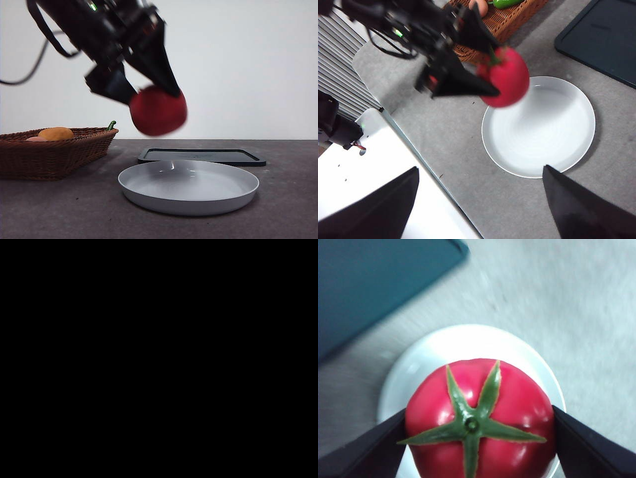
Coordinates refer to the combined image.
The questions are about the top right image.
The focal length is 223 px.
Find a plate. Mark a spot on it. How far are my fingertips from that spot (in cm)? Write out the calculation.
Where the fingertips would meet: at (482, 173), depth ≈ 12.3 cm
Plate: at (551, 135), depth ≈ 36.9 cm
Ahead = object depth − fingertip depth = 36.9 − 12.3 = 24.6 cm
Right of the fingertips ≈ 11.6 cm
Down from the fingertips ≈ -0.3 cm
Total distance = √(ahead² + right² + down²) = √(24.6² + 11.6² + (-0.3)²) = 27.2 cm
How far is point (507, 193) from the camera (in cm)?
35.8
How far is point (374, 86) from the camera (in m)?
0.614
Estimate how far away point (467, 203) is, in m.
0.375
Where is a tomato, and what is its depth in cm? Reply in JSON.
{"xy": [505, 76], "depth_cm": 27.3}
